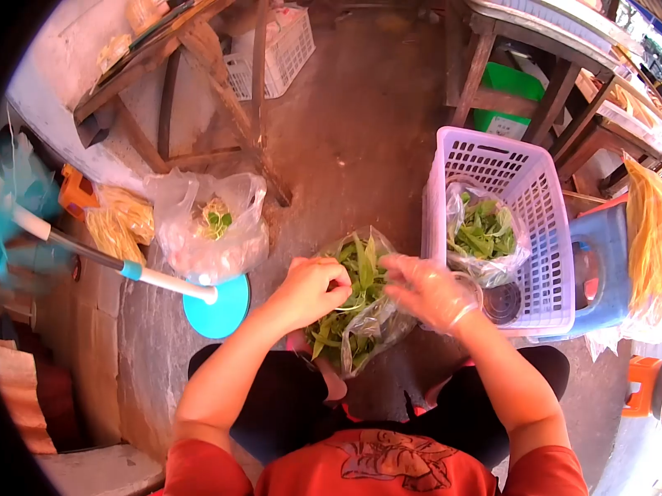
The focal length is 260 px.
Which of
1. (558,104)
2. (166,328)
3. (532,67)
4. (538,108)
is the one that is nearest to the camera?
(558,104)

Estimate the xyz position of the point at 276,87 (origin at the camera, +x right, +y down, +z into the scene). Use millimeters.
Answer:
(-270, -725, 975)

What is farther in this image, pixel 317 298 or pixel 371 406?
pixel 371 406

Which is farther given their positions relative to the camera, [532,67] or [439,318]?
[532,67]

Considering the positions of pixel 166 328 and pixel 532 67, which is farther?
pixel 532 67

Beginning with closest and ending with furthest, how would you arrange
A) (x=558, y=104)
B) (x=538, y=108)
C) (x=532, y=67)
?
(x=558, y=104)
(x=538, y=108)
(x=532, y=67)

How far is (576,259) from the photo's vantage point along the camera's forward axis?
24.28 inches

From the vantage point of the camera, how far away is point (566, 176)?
626 mm

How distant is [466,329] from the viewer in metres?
0.262

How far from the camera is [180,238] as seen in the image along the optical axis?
2.196 ft

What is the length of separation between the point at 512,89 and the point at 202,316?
1.400 m

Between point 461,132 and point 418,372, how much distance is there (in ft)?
2.203

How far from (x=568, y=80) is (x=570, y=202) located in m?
0.577

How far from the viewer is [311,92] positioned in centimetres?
99.0

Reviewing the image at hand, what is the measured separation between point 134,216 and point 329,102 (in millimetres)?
892

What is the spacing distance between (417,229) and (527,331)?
1.558 ft

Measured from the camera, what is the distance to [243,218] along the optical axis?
1.793ft

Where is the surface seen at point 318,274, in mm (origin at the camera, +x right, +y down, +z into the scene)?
(-15, 32, 303)

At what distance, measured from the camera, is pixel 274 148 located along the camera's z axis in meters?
0.911

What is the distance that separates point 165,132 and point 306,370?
896mm

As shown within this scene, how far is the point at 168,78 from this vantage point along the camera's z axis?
1.991 ft

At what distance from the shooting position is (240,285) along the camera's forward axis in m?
0.752

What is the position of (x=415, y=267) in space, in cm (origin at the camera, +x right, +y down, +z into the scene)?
(10.8, 2.6, 31.6)
